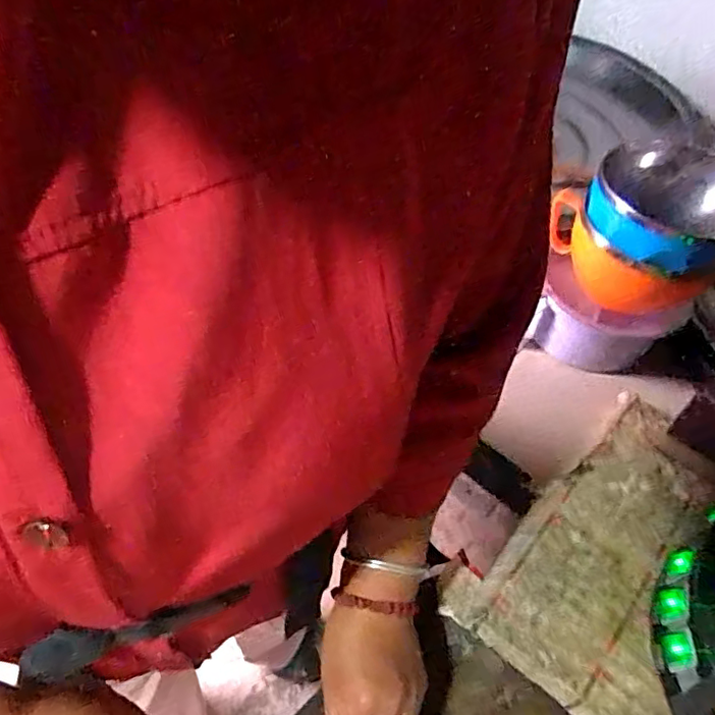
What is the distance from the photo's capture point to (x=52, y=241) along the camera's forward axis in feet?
0.440

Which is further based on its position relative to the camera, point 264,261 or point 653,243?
point 653,243

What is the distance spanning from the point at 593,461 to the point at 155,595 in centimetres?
45.5

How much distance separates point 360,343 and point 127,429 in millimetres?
76

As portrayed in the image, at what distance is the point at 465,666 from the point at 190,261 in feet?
1.459

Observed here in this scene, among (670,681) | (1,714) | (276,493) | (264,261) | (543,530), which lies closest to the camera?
(264,261)

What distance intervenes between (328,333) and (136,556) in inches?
3.82

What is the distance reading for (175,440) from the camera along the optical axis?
0.164m

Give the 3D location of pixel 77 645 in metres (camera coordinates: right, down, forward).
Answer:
(-0.156, 0.161, 0.290)

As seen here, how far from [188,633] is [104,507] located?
194 millimetres

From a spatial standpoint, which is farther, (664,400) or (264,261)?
(664,400)

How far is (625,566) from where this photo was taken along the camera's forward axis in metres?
0.484

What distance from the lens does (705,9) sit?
0.940 meters

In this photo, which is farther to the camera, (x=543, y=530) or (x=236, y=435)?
(x=543, y=530)

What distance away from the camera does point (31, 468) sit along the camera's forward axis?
5.72 inches

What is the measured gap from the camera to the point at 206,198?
145mm

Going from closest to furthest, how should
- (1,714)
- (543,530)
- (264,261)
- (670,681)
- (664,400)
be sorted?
1. (264,261)
2. (1,714)
3. (670,681)
4. (543,530)
5. (664,400)

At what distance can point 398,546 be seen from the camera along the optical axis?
0.403 metres

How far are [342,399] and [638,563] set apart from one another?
41.3cm

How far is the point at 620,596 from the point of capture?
47.0cm

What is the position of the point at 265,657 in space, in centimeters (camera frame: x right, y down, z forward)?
(-18.1, 58.4, 103.5)

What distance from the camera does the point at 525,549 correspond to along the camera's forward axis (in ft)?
1.634

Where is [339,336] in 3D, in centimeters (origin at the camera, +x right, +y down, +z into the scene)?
(-0.7, -0.5, 18.1)
